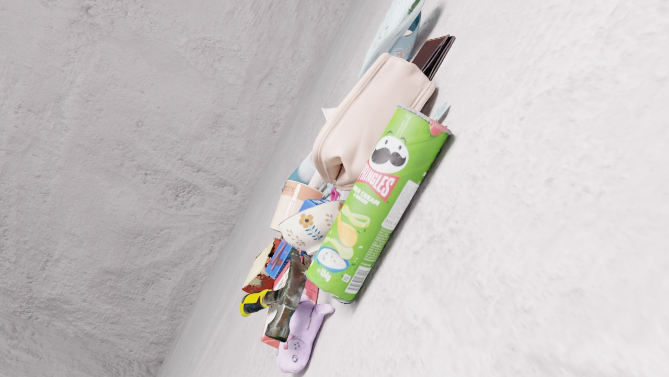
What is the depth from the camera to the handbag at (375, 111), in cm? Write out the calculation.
Edge pixels: (415, 65), (319, 174)
Actual size across the view ≈ 22.2 cm
Size in the image = sqrt((415 - 319)^2 + (174 - 65)^2) = 145 px
Focal length ≈ 480 px
Depth = focal length * actual size / size in the image = 480 * 22.2 / 145 = 73.5 cm
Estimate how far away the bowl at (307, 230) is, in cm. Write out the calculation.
Edge pixels: (338, 200), (308, 254)
Actual size across the view ≈ 9.7 cm
Size in the image = sqrt((338 - 308)^2 + (254 - 200)^2) = 62 px
Depth = focal length * actual size / size in the image = 480 * 9.7 / 62 = 75.1 cm
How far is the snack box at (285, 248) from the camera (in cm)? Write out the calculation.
Edge pixels: (322, 198), (269, 276)
Actual size across the view ≈ 17.1 cm
Size in the image = sqrt((322 - 269)^2 + (276 - 198)^2) = 94 px
Depth = focal length * actual size / size in the image = 480 * 17.1 / 94 = 87.3 cm
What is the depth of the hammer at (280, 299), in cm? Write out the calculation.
Edge pixels: (293, 248), (265, 335)
Actual size across the view ≈ 14.6 cm
Size in the image = sqrt((293 - 265)^2 + (335 - 248)^2) = 91 px
Depth = focal length * actual size / size in the image = 480 * 14.6 / 91 = 77.0 cm
